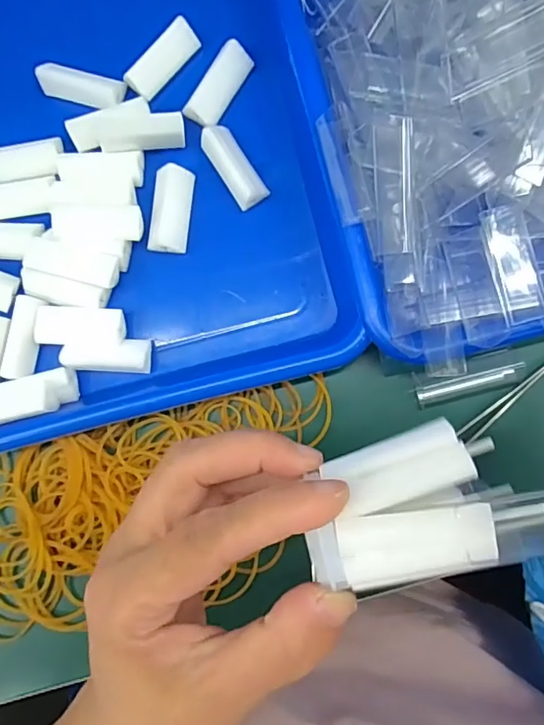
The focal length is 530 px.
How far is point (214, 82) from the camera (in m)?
0.287
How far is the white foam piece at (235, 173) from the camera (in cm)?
28.8
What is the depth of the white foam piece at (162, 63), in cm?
29.5
